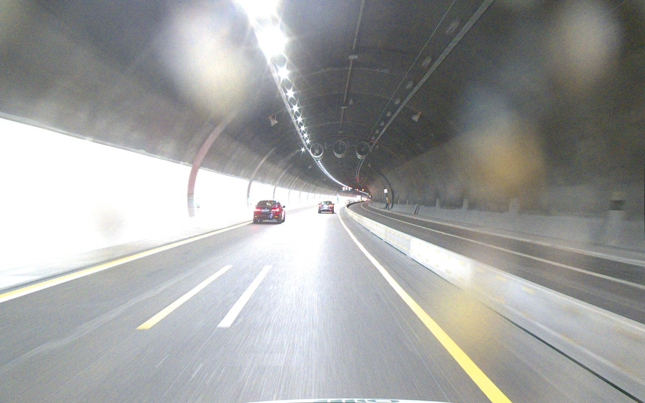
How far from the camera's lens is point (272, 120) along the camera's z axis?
116 ft

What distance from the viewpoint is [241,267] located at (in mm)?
12297

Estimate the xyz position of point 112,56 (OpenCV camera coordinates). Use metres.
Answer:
(-5.44, -3.42, 13.69)

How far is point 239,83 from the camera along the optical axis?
24.0 meters

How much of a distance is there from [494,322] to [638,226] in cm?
1260

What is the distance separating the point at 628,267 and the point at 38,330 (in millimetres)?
12864

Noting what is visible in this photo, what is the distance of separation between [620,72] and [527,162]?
10.4 metres

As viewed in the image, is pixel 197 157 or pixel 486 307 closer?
pixel 486 307

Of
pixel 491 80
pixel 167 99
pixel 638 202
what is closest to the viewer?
pixel 638 202

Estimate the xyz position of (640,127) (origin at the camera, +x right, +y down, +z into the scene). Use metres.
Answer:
(9.45, -2.04, 16.40)

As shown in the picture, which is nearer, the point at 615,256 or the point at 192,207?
the point at 615,256

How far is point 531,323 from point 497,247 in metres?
12.9

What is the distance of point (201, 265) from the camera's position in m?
12.6

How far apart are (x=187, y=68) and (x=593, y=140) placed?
1445 cm

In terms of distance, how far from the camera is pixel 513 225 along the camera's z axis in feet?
91.1

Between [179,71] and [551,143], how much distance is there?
49.6ft

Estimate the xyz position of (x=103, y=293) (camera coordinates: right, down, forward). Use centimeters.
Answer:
(-363, 146, 879)

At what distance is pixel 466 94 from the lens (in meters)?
26.5

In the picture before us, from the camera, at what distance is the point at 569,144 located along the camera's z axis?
21.1 metres

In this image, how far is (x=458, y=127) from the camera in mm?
31981

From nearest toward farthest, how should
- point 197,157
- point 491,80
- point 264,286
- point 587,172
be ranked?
point 264,286 → point 587,172 → point 491,80 → point 197,157

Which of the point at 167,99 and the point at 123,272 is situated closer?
the point at 123,272

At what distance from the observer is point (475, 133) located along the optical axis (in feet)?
100
